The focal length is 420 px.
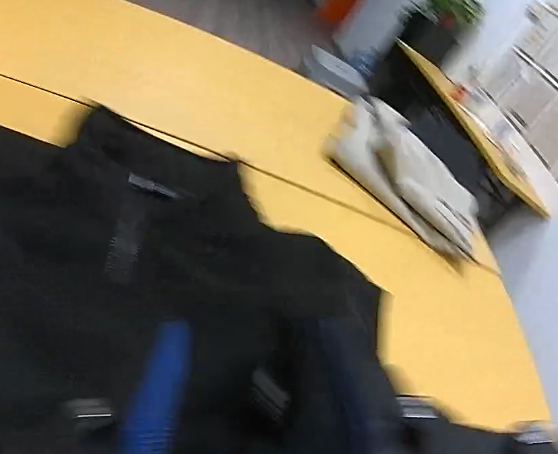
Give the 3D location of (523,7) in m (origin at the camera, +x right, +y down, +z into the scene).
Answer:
(1.628, -1.437, 2.115)

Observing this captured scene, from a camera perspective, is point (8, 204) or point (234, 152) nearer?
point (8, 204)

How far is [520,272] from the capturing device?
166.7 cm

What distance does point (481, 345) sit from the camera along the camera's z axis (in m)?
0.549

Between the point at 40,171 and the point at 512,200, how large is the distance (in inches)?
78.50

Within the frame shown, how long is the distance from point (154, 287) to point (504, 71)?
2.561m

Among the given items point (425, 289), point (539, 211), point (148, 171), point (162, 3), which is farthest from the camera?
point (162, 3)

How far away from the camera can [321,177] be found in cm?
59.7

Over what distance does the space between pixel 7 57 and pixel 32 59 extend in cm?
3.4

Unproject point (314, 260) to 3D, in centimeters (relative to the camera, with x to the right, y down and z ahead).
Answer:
(3.7, 3.5, 43.0)

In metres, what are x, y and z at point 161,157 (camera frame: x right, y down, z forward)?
(-0.121, -0.071, 0.412)

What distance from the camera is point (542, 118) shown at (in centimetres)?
179.7

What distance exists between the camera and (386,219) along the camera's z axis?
620 millimetres

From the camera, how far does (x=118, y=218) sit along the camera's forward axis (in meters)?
0.326

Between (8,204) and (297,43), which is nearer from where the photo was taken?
(8,204)

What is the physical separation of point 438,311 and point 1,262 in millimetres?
517

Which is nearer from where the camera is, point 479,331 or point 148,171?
point 148,171

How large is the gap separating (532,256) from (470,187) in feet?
3.767

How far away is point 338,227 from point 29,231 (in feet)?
1.224

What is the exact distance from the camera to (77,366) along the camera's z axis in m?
0.229

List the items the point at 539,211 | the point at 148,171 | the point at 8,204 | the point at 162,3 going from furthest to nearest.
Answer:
the point at 162,3, the point at 539,211, the point at 148,171, the point at 8,204

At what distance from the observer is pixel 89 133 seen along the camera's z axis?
373mm

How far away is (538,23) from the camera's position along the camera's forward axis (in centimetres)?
196.4
